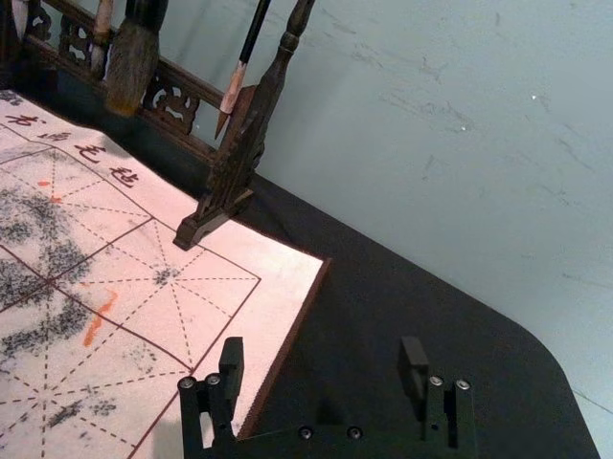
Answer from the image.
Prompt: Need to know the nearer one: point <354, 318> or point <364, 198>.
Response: Comparing how far point <354, 318> and point <364, 198> are from the camera, the nearer is point <354, 318>.

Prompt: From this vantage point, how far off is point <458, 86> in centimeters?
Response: The depth at point <458, 86> is 35.1 cm.

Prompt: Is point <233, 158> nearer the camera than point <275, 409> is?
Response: No

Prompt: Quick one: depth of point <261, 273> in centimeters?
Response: Point <261, 273> is at a depth of 30.3 cm.

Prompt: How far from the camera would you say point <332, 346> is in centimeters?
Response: Looking through the camera, point <332, 346> is about 27.7 cm away.

